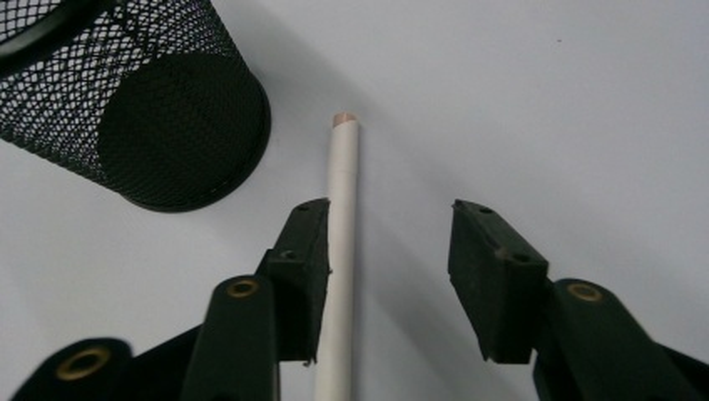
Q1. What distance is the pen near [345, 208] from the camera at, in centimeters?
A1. 15.1

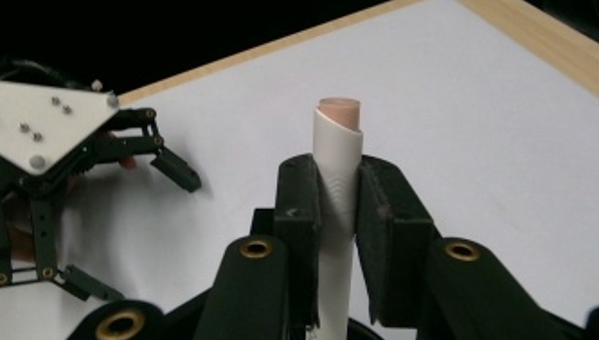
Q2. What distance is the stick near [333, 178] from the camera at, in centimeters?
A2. 9.5

